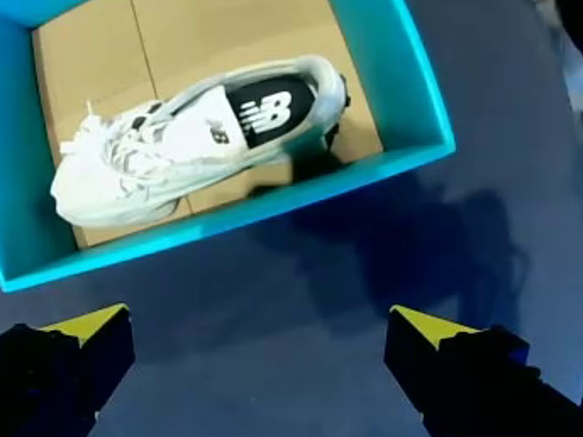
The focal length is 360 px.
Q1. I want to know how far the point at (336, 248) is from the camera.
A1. ~37.5 cm

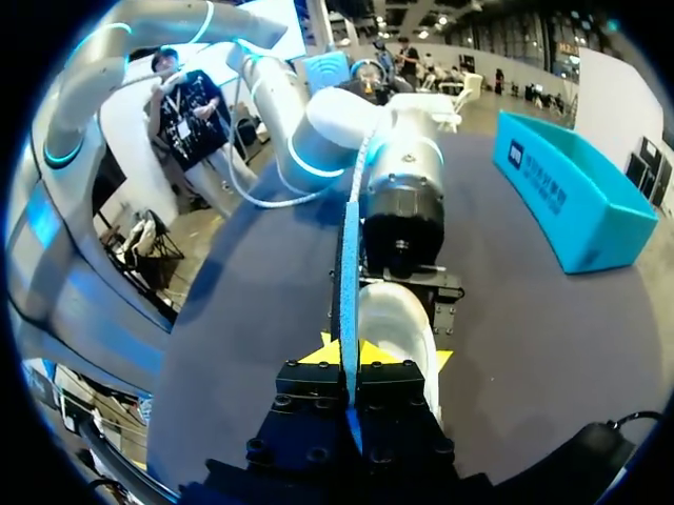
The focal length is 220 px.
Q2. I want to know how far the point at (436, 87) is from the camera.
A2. ~350.8 cm

